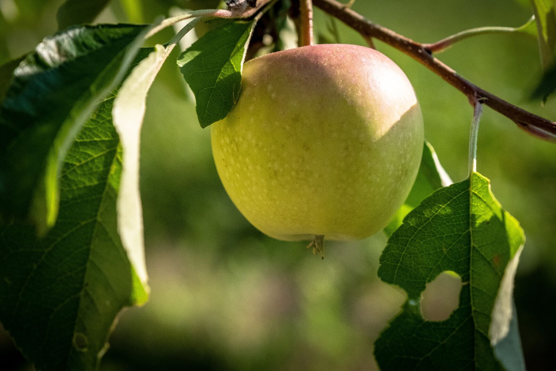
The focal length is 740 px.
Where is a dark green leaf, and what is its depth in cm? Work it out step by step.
Location: (216, 69)
Endpoints: (202, 126), (229, 22)
Span in pixels = √((229 − 202)² + (126 − 22)²) = 107 px
True span ≈ 3.9 cm
Distance from the camera = focal length × true span ÷ span in pixels = 740 × 3.9 ÷ 107 = 27.0 cm
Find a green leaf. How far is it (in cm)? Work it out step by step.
Location: (130, 147)
Endpoints: (142, 282), (157, 45)
Span in pixels = √((157 − 142)² + (282 − 45)²) = 237 px
True span ≈ 6.9 cm
Distance from the camera = focal length × true span ÷ span in pixels = 740 × 6.9 ÷ 237 = 21.5 cm
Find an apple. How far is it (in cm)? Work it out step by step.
Location: (319, 142)
Endpoints: (228, 192), (413, 90)
Span in pixels = √((413 − 228)² + (192 − 90)²) = 211 px
True span ≈ 7.7 cm
Distance from the camera = focal length × true span ÷ span in pixels = 740 × 7.7 ÷ 211 = 27.0 cm
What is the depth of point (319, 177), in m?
0.26
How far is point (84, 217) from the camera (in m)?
0.26
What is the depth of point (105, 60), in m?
0.23
